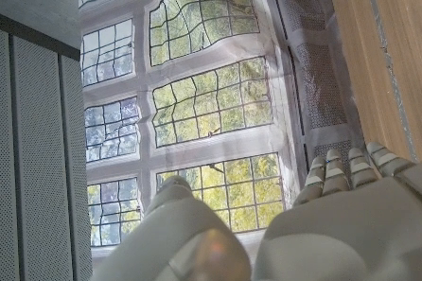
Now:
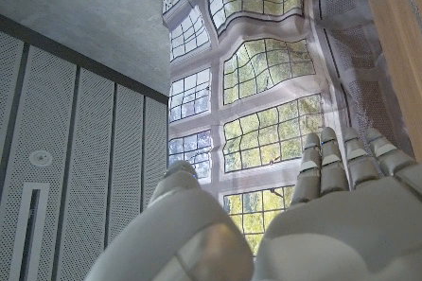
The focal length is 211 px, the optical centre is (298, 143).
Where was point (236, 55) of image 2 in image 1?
[163, 4]
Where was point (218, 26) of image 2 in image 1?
out of view
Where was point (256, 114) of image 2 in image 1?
[192, 79]
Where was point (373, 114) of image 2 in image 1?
[321, 81]
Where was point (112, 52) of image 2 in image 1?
out of view
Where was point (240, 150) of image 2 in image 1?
[174, 121]
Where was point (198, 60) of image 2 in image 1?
[116, 7]
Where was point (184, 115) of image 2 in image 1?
[102, 78]
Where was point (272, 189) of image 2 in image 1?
[212, 165]
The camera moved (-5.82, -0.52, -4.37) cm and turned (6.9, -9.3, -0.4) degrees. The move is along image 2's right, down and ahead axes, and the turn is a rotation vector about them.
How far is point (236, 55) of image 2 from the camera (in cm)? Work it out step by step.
Match in image 1: (163, 4)
Lens distortion: small, but non-square pixels can throw off triangulation
Depth ≈ 73.9 cm
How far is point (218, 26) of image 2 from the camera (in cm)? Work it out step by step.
Match in image 1: out of view, so can't triangulate
Depth ≈ 78.0 cm
